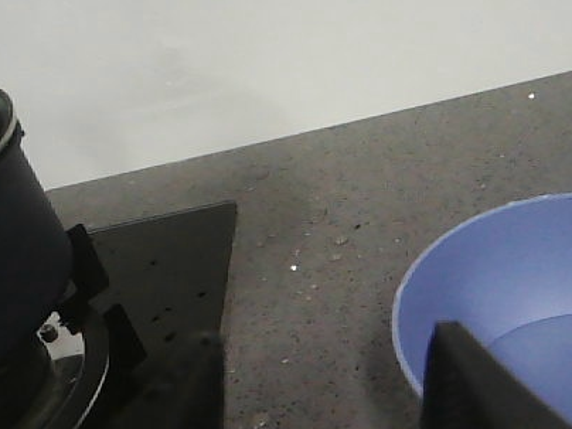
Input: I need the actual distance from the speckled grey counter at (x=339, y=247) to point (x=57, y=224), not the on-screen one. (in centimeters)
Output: 18 cm
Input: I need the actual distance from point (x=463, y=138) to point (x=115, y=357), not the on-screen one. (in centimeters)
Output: 30 cm
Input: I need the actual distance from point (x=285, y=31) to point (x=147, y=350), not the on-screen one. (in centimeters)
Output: 29 cm
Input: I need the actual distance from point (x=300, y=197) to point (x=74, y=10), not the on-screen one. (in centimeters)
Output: 24 cm
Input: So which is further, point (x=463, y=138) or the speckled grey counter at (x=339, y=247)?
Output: point (x=463, y=138)
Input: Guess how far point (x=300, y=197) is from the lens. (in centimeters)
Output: 53 cm
